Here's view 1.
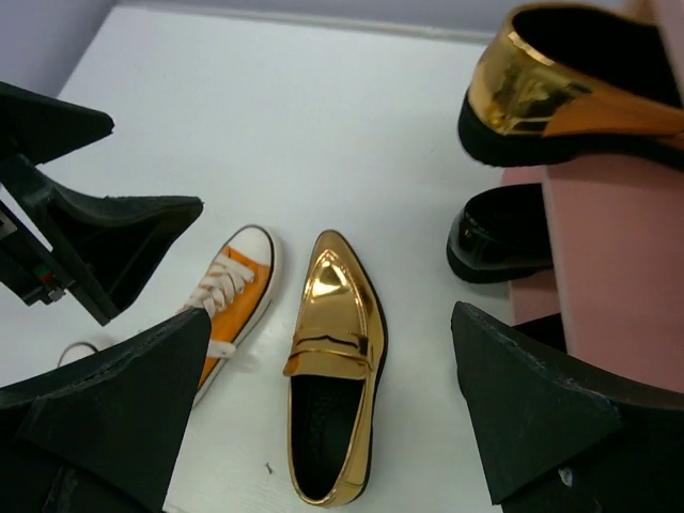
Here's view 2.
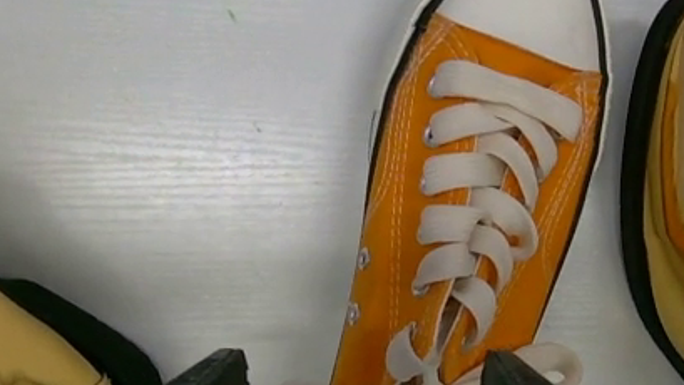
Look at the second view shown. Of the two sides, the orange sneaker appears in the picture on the right.
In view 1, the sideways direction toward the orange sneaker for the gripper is left.
